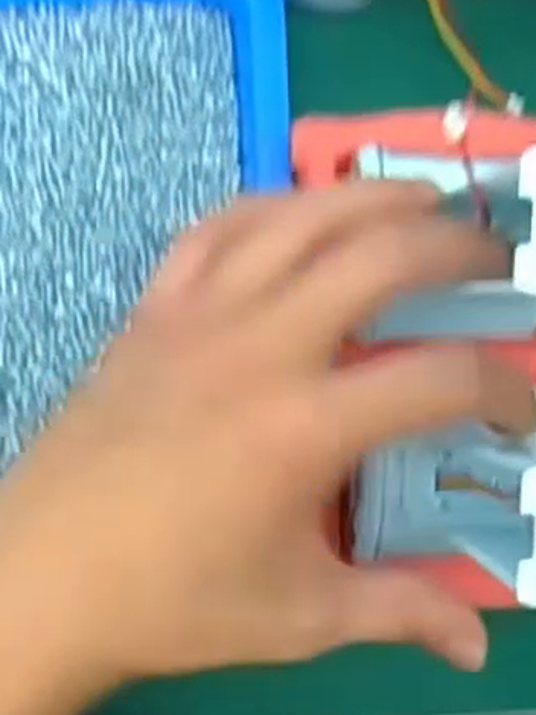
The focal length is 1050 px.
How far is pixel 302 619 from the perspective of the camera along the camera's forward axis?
235 mm

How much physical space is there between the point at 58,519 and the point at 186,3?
0.602 ft

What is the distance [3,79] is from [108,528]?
17.8cm

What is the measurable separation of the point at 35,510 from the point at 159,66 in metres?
0.165

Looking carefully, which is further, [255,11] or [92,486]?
[255,11]

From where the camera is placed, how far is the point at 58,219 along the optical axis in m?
0.342

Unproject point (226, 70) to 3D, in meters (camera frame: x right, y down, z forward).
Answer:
(-0.013, -0.089, 0.343)

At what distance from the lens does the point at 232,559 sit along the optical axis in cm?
22.4

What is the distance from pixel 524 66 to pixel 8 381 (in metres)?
0.203

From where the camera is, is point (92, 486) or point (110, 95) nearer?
point (92, 486)

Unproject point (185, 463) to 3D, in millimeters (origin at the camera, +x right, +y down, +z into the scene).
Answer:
(-18, 23, 224)

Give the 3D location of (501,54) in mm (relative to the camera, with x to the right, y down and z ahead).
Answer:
(80, -103, 370)

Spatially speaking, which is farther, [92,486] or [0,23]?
[0,23]

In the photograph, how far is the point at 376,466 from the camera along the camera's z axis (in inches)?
11.06

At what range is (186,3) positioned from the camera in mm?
343

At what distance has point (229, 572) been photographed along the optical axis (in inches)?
8.85

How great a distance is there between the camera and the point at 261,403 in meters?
0.228

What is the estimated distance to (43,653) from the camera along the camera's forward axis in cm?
22.2

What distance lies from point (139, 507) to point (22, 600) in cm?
3.3

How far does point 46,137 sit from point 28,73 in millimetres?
20

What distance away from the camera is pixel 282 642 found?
0.234m
